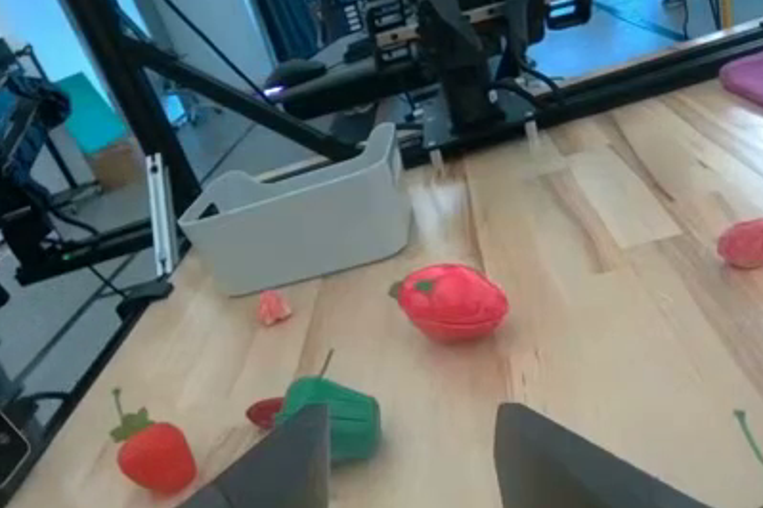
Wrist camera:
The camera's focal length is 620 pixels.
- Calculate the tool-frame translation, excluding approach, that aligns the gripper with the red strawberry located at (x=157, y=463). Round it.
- 13 cm left, 15 cm down
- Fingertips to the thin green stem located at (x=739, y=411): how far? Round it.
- 23 cm
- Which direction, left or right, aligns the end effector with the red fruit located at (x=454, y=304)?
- Right
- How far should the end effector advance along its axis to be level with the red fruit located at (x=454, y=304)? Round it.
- 25 cm
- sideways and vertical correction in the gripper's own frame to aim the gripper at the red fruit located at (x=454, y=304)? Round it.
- 4 cm right, 7 cm down
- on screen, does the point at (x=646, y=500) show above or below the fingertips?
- Below
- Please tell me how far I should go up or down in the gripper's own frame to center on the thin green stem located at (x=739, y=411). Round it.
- 8 cm down
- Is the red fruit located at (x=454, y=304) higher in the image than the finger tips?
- Yes
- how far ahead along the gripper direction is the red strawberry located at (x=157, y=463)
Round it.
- 21 cm
